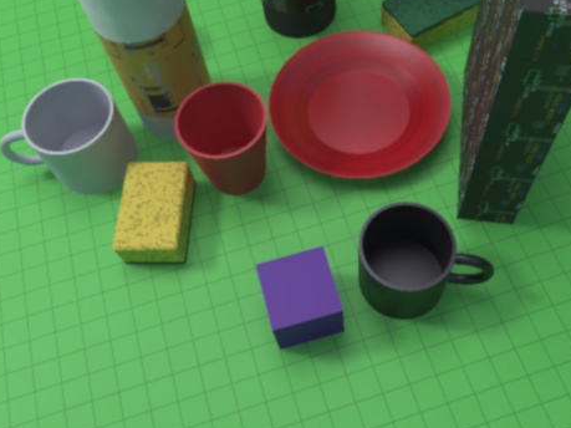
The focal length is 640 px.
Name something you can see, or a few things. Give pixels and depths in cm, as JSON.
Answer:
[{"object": "mug", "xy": [411, 260], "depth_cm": 60.6}, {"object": "box", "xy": [535, 18], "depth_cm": 37.7}, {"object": "cube", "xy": [301, 297], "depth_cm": 54.0}, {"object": "plate", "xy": [360, 103], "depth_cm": 69.3}]

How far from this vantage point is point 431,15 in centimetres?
69.9

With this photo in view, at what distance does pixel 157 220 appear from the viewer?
2.006ft

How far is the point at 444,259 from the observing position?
22.62 inches

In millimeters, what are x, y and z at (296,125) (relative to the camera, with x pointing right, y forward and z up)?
(12, 681, 96)

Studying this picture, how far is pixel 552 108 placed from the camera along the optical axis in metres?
0.449

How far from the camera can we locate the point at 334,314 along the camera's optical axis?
533mm

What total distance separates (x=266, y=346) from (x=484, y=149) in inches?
10.24

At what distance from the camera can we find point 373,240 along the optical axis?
0.596m

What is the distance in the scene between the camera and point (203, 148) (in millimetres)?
652

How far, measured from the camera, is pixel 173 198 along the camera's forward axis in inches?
24.43

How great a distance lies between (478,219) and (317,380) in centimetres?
21.9

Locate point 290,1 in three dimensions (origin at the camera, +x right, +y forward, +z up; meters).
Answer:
(0.006, 0.697, 0.234)

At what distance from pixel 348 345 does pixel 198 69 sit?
308 millimetres

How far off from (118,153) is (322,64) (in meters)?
0.246

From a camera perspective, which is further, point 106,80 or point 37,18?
point 37,18
